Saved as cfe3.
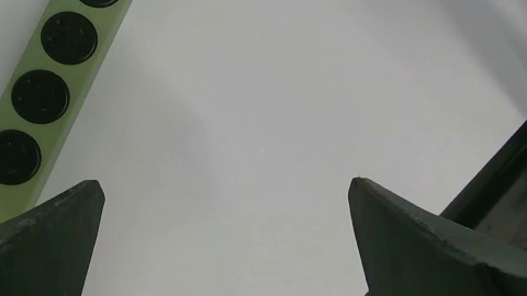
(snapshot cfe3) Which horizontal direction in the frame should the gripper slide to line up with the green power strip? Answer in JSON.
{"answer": "left"}
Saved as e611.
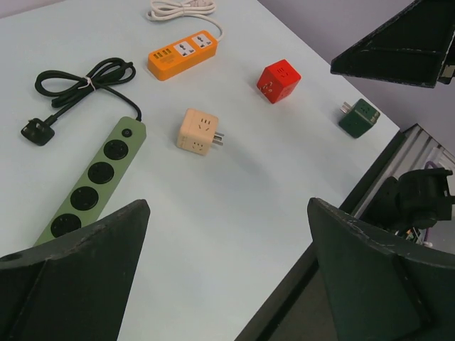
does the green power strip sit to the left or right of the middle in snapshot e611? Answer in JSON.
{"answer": "left"}
